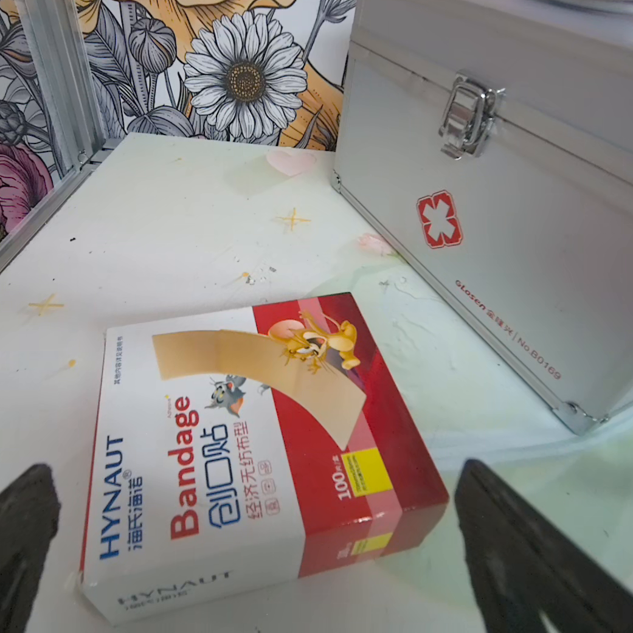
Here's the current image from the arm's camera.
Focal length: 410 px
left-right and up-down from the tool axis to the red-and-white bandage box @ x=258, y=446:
Left by 1 mm, down by 48 mm.
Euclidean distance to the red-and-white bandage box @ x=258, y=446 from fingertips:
70 mm.
